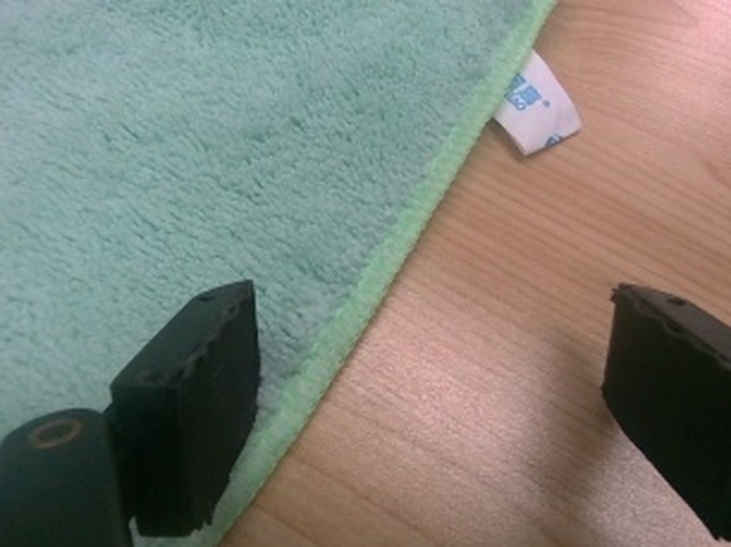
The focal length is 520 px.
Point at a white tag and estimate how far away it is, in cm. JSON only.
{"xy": [538, 118], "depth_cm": 13.2}
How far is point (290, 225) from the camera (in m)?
0.103
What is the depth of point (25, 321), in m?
0.094
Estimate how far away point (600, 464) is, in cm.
10.2
